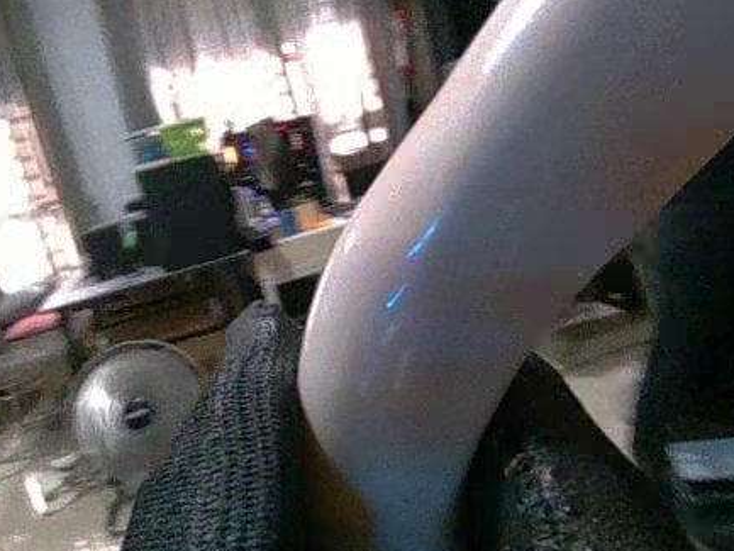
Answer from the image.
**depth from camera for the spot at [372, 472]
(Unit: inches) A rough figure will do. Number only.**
3

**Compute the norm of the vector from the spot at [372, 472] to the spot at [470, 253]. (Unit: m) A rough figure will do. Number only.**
0.02

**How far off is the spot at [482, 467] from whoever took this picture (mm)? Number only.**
70

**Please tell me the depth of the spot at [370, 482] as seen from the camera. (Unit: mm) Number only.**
68

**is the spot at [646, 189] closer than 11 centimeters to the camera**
Yes

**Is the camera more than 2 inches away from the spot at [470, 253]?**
Yes

